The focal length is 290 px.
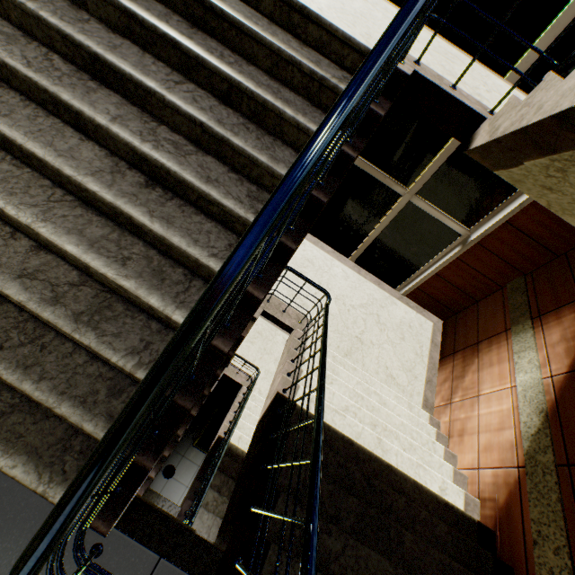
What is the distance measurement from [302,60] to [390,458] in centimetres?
374

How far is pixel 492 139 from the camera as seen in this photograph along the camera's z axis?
1638 millimetres

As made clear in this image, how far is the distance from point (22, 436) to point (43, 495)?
1.03 feet

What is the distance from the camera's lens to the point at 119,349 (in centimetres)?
151

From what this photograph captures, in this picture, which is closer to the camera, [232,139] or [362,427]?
[232,139]

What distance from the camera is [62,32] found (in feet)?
5.41

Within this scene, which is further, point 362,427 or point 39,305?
point 362,427

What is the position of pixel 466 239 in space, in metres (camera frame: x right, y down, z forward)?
(3.02, -0.81, 4.84)

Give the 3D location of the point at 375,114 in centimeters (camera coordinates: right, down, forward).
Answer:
(55, -107, 177)

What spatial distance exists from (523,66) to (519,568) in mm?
5205

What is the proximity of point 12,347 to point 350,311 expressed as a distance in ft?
15.2

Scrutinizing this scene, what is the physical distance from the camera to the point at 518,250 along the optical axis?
14.9ft

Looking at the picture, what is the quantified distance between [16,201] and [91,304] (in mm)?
676

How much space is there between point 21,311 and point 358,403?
3559 mm

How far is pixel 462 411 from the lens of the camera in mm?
4266

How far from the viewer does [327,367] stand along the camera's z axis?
412 centimetres

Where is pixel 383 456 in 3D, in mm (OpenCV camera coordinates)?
(1056, 1868, 3172)

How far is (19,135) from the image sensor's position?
1577 mm

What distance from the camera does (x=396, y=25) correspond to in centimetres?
97

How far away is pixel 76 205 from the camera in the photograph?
1.67 m

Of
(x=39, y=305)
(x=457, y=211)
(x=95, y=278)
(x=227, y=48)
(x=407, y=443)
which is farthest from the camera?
(x=457, y=211)

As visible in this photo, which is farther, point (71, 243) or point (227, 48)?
point (227, 48)

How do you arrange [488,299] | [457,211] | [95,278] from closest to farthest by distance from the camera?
1. [95,278]
2. [457,211]
3. [488,299]
